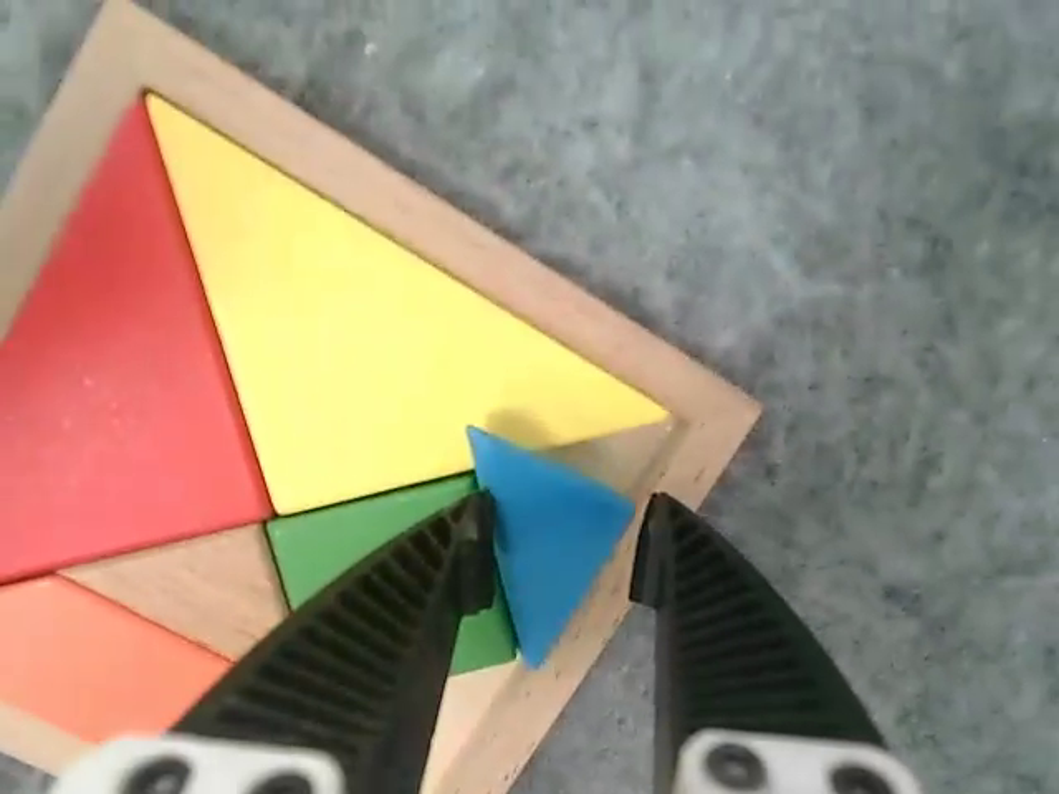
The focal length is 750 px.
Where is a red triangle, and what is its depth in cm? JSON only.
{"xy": [116, 381], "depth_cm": 12.4}
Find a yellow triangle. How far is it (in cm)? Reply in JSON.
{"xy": [366, 316], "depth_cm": 12.4}
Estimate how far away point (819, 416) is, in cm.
13.9
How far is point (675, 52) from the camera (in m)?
0.13
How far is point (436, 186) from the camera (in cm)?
12.8
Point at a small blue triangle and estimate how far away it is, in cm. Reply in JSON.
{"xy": [546, 521], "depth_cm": 12.3}
